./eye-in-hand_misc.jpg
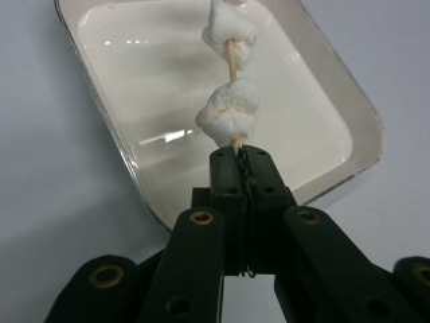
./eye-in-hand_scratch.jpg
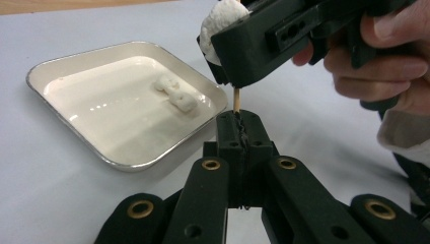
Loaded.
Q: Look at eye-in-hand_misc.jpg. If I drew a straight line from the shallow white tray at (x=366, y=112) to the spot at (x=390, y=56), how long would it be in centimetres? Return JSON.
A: {"result_cm": 10.8}
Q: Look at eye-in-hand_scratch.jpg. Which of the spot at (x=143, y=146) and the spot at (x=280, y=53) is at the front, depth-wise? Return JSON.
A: {"result": "spot at (x=280, y=53)"}
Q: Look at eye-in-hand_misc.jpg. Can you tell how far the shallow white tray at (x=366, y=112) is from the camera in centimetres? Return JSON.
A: {"result_cm": 17.9}
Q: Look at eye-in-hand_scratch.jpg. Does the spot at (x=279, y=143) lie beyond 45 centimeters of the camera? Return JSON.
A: {"result": false}
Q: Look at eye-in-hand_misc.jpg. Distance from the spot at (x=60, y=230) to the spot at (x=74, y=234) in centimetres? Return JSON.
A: {"result_cm": 0.5}
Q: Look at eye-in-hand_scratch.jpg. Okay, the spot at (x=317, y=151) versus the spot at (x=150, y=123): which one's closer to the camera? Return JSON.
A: {"result": "spot at (x=150, y=123)"}
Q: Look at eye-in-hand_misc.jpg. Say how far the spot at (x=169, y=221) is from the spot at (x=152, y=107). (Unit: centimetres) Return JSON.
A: {"result_cm": 5.8}
